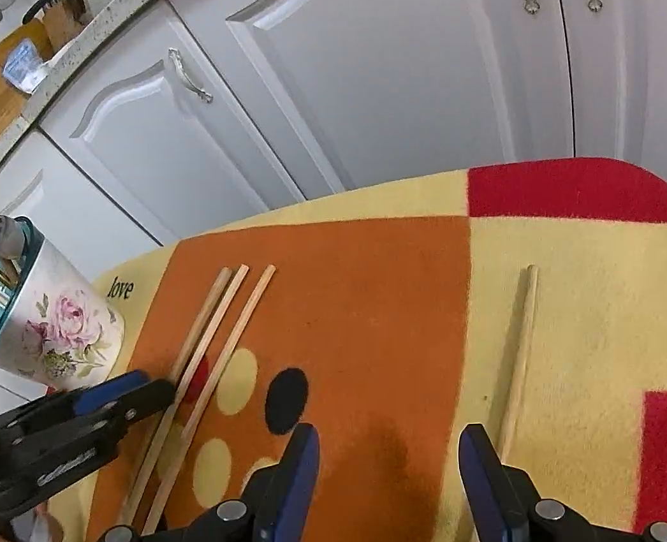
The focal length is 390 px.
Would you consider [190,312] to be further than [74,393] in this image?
Yes

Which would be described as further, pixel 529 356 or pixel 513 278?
pixel 513 278

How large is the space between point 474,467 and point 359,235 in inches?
6.89

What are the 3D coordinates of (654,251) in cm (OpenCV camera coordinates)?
(15.9, -1.7, 15.0)

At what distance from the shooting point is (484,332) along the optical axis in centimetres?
17.2

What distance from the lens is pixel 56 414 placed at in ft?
0.67

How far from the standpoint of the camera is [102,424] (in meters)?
0.16

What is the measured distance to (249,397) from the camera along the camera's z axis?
21.3 cm

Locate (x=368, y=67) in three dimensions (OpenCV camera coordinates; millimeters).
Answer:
(36, -265, 458)

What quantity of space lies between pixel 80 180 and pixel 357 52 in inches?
25.96

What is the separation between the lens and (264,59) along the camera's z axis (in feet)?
1.56

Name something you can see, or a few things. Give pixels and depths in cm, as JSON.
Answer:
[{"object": "floral cup", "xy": [54, 330], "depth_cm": 25.0}, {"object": "patterned cloth", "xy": [602, 292], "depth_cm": 15.4}]

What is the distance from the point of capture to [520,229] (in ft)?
0.64

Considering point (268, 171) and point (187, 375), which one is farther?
point (268, 171)

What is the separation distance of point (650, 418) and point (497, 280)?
0.329 ft

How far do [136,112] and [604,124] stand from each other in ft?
2.35

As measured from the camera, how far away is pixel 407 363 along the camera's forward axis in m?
0.18

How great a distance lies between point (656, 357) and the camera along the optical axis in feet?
0.41
